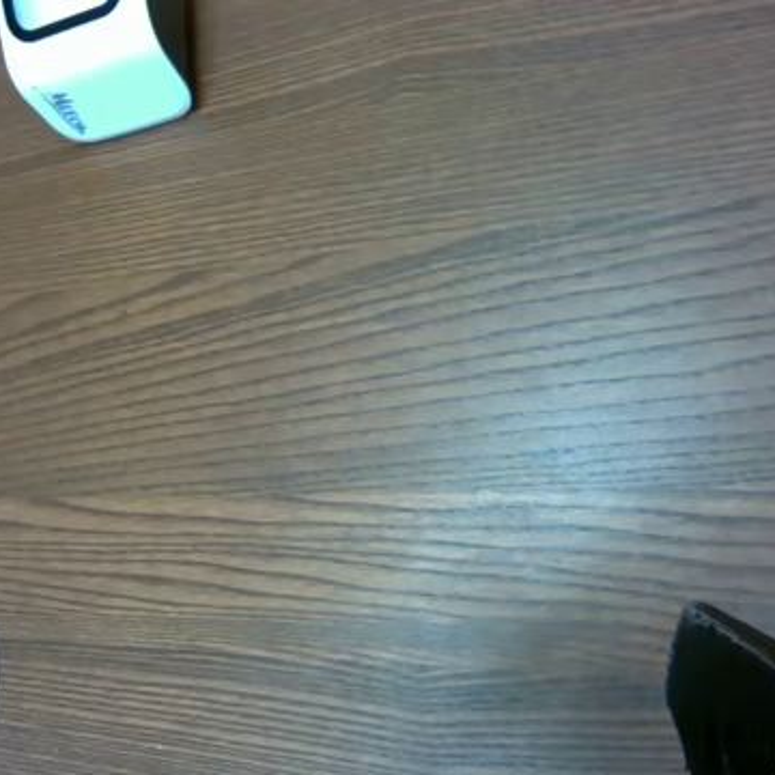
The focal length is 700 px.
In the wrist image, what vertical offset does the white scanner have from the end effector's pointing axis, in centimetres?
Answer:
7.4 centimetres up.
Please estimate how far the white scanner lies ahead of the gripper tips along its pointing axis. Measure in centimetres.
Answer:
Roughly 31.9 centimetres.
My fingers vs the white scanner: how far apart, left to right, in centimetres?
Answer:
12.0 centimetres left.
